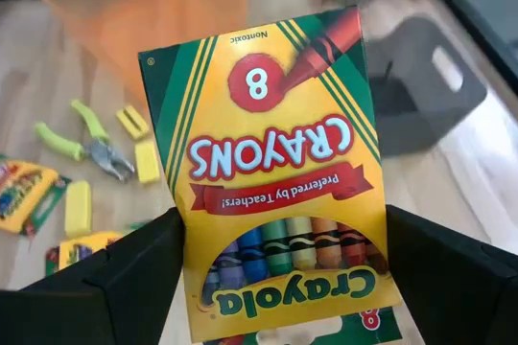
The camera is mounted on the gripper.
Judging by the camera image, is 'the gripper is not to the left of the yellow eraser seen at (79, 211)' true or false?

true

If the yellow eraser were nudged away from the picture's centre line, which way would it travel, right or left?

left

